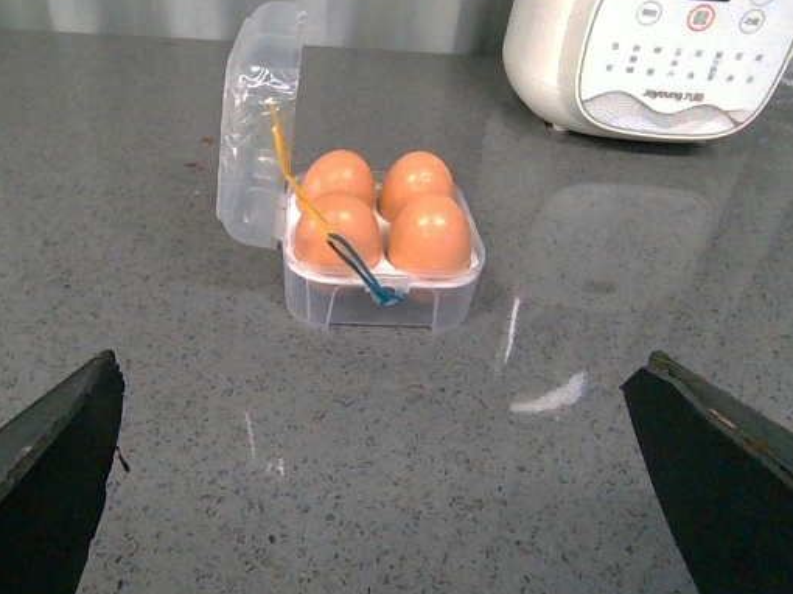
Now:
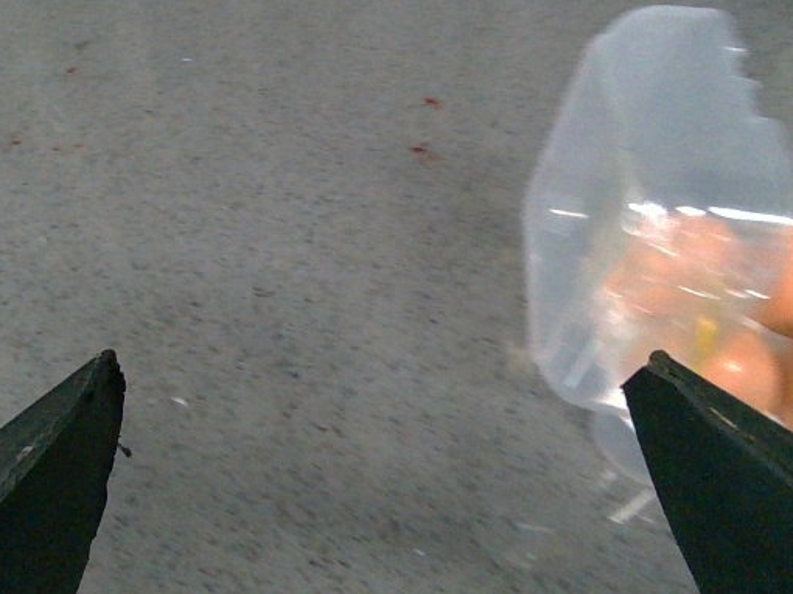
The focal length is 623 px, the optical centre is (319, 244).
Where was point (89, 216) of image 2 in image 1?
out of view
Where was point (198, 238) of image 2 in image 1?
[1, 215]
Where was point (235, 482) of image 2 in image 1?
[3, 345]
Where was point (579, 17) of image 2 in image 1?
[328, 99]
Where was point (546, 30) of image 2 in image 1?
[302, 104]
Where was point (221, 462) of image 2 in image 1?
out of view
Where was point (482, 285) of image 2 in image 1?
[222, 233]
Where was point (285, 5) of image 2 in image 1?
[103, 87]
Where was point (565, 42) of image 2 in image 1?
[314, 111]
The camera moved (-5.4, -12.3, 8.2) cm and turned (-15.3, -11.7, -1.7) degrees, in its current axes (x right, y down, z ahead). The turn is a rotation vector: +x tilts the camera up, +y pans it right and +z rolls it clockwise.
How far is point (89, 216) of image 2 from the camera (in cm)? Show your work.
Same point in image 1: out of view, so can't triangulate
Estimated depth ≈ 32.4 cm
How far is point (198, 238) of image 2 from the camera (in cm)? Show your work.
Same point in image 1: (1, 215)
Lens distortion: small
Corrected for the turn = (1, 215) rotated by (15.3, 11.7, 1.7) degrees = (141, 43)
Shift in y = 43 − 238 = -195 px
Pixels from centre = 43 − 244 = -201 px
Depth = (focal length × move down − pixels from centre × move ahead) ÷ shift = (623 × (-12.3) − (-201) × 8.2) ÷ (-195) = (-7662.9 − (-1648.2)) ÷ (-195) = -6014.7 ÷ (-195) = 30.8 cm
